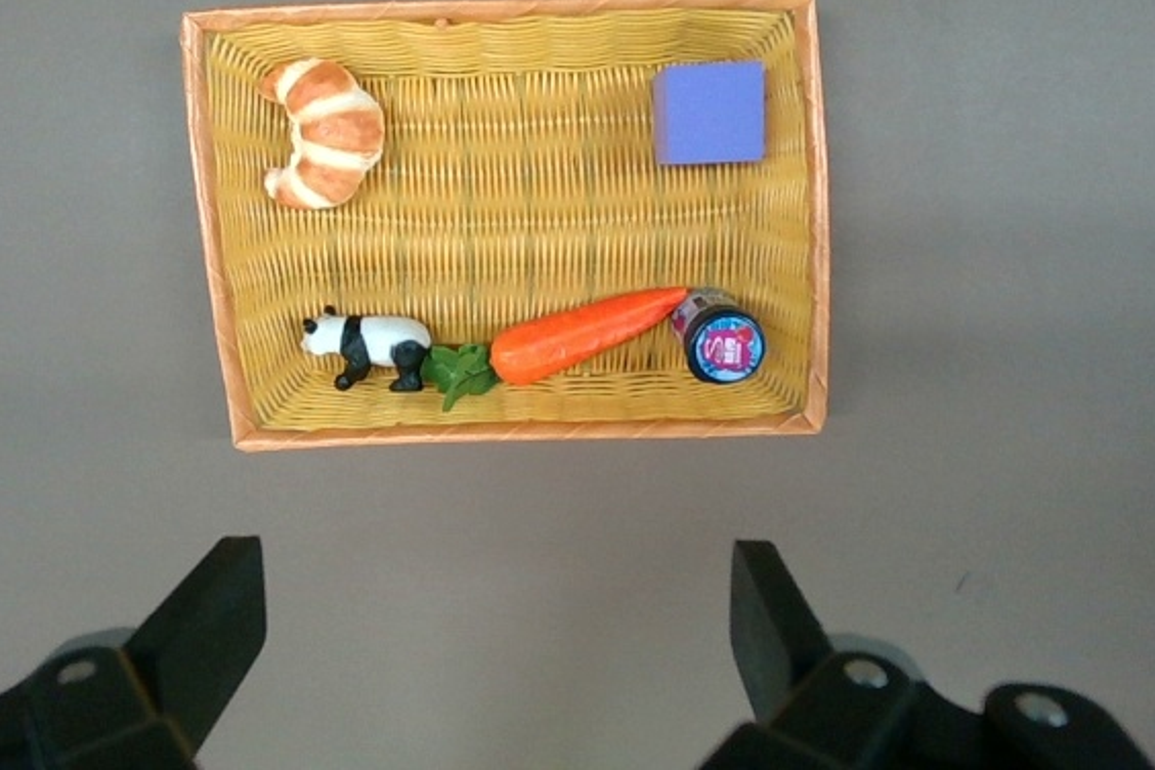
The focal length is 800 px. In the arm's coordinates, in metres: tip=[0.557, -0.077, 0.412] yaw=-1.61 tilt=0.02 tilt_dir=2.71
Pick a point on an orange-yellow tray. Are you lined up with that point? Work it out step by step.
Orange-yellow tray: pixel (523, 179)
Going straight down, the gripper lands at: (537, 314)
Offset right in the picture: about -0.009 m
Offset up in the picture: about 0.097 m
Picture right, in the arm's axes = (cos(yaw), sin(yaw)) = (cos(-1.61), sin(-1.61)) = (-0.039, -0.999)
Picture up, in the arm's axes = (-sin(yaw), cos(yaw)) = (0.999, -0.039)
Move = offset right * picture right + offset up * picture up = -0.009 * (-0.039, -0.999) + 0.097 * (0.999, -0.039) = (0.097, 0.005) m
Goal = tip + move = (0.557, -0.077) + (0.097, 0.005) = (0.654, -0.072) m
Length of the move = sqrt(0.097^2 + 0.005^2) = 0.097 m
Lined up (within 0.02 m)? 0.097 >= 0.02, so no
